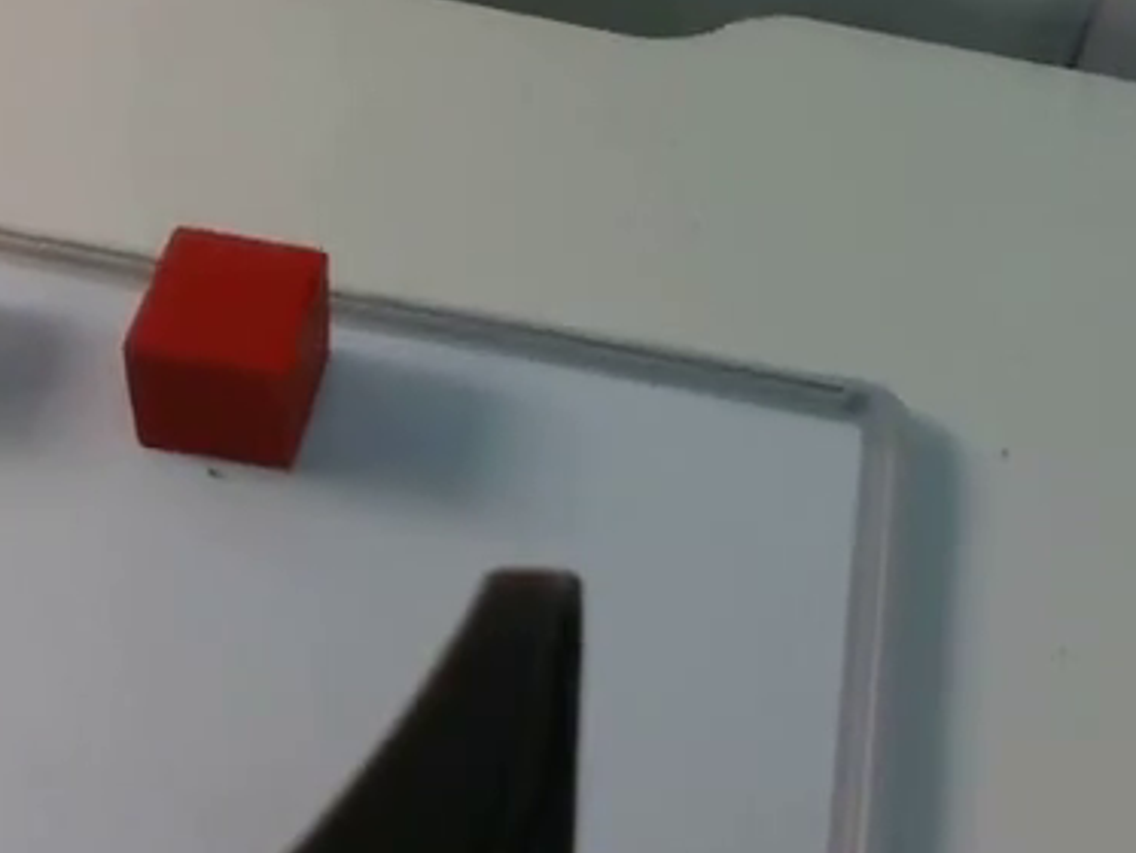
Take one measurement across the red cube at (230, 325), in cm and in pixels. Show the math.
True size ~ 6.8 cm
Endpoints: (207, 454), (246, 238)
Size in the image = sqrt((246 - 207)**2 + (454 - 238)**2) = 219 px
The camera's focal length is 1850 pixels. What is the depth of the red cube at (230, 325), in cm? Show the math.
Depth = focal length * true size / size in the image = 1850 * 6.8 / 219 = 57.4 cm
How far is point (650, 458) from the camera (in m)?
0.594
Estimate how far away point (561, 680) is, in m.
0.101
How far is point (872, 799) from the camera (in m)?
0.527
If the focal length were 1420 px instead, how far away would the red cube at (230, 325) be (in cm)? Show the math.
Depth = focal length * true size / size in the image = 1420 * 6.8 / 219 = 44.1 cm
